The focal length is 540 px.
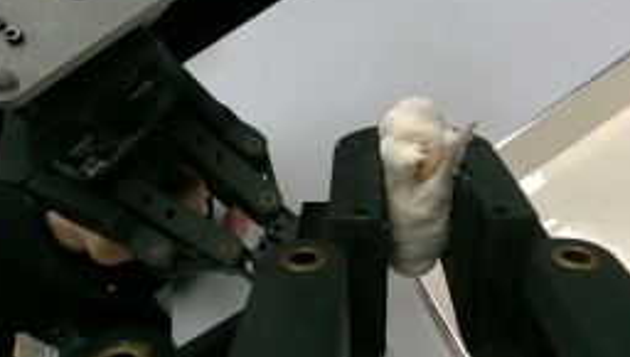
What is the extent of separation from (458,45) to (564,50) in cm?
6.5

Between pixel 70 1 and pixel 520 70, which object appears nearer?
pixel 70 1

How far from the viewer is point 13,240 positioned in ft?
0.905

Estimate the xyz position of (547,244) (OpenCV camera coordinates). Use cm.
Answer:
(3.2, 0.9, 7.2)

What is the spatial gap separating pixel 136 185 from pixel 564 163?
6.35 inches

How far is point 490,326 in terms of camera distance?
8.0 cm

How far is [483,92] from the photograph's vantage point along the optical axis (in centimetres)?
26.1

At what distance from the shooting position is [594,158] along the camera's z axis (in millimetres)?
198

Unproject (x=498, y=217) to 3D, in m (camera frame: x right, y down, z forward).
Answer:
(0.026, 0.005, 0.073)

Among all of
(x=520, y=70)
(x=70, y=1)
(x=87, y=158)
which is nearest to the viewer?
(x=70, y=1)

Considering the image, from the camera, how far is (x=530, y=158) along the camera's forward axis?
20.9cm

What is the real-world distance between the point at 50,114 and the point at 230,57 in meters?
0.315

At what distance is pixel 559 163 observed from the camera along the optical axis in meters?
0.206

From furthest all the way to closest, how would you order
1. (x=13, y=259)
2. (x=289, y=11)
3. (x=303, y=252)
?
(x=289, y=11), (x=13, y=259), (x=303, y=252)

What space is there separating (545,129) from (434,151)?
0.430 feet

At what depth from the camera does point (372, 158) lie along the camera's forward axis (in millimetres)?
96

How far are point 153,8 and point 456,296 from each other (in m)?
0.116

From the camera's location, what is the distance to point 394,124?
0.107 metres

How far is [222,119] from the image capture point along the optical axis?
0.657ft

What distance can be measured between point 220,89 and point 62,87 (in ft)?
0.904

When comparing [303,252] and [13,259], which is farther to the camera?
[13,259]

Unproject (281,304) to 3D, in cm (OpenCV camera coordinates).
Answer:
(-0.4, 1.4, 6.4)

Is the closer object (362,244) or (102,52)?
(362,244)
